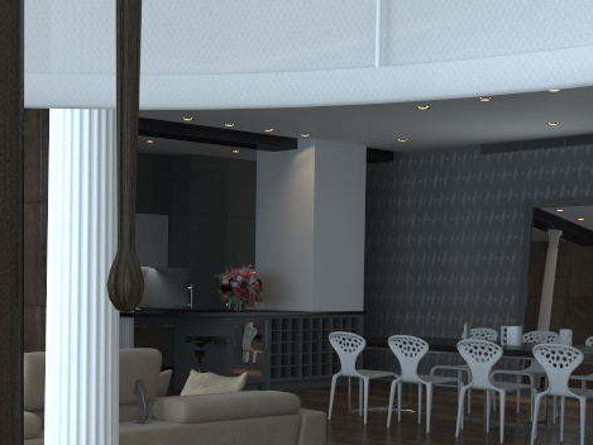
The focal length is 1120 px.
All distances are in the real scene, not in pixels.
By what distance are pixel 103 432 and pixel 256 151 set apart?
40.6ft

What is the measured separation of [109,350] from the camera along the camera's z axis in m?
2.57

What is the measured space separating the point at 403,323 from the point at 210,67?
47.1ft

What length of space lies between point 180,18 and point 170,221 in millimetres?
14844

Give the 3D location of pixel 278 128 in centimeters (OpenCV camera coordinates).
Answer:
(-21, -104, 1269)

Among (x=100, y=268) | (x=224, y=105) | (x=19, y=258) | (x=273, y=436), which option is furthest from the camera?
(x=273, y=436)

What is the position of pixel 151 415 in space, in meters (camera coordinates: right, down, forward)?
(-0.71, 0.95, 5.44)

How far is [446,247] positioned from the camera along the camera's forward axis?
14.4 metres

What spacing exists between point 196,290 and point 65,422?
12.6 metres

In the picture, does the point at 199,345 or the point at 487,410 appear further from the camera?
the point at 199,345

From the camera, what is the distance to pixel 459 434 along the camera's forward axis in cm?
965

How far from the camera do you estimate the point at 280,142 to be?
13.5 meters

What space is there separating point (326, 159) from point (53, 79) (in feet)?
43.1

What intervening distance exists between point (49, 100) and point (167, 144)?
13.7 m

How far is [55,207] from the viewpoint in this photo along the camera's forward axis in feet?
8.45

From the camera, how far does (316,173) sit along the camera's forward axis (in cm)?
1358

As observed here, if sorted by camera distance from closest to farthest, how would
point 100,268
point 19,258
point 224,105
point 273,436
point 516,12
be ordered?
point 19,258, point 516,12, point 224,105, point 100,268, point 273,436

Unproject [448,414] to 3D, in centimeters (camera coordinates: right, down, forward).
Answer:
(149, 189, 1116)

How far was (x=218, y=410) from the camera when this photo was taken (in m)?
5.39

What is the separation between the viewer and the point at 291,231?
542 inches

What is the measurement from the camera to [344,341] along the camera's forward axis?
10.4 m

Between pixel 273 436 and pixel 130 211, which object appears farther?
pixel 273 436

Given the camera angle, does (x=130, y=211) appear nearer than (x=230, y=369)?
Yes
